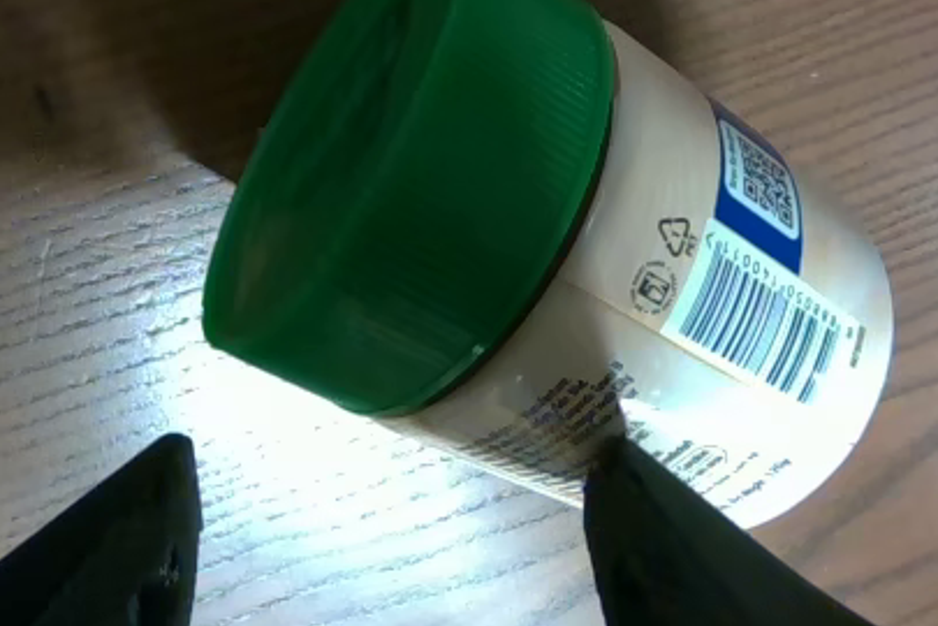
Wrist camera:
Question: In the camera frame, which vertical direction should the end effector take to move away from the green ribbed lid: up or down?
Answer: down

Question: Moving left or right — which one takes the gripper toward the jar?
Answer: right

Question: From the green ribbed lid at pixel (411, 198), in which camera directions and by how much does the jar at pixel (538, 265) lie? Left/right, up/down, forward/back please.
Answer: 1.4 cm to the right, 0.7 cm down and 0.3 cm forward

